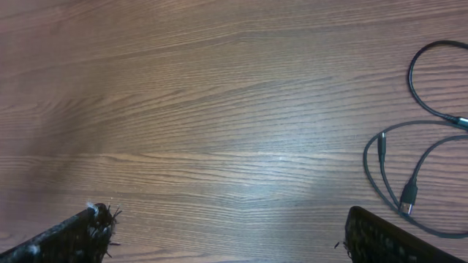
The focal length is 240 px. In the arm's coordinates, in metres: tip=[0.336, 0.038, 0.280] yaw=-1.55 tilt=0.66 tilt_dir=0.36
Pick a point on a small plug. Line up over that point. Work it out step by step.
Small plug: pixel (410, 190)
Going straight down, the gripper lands at: (278, 186)
Offset right in the image ≈ 0.178 m
Offset up in the image ≈ -0.003 m
Image right, in the arm's axes = (cos(yaw), sin(yaw)) = (cos(-1.55), sin(-1.55)) = (0.021, -1.000)
Image up, in the arm's axes = (-sin(yaw), cos(yaw)) = (1.000, 0.021)
Move = offset right * image right + offset up * image up = 0.178 * (0.021, -1.000) + (-0.003) * (1.000, 0.021) = (0.001, -0.178) m
Target = tip + move = (0.336, 0.038) + (0.001, -0.178) = (0.337, -0.140) m
Distance to move = sqrt(0.001^2 + (-0.178)^2) = 0.178 m
Lined up before the move (within 0.02 m)? 0.178 >= 0.02, so no
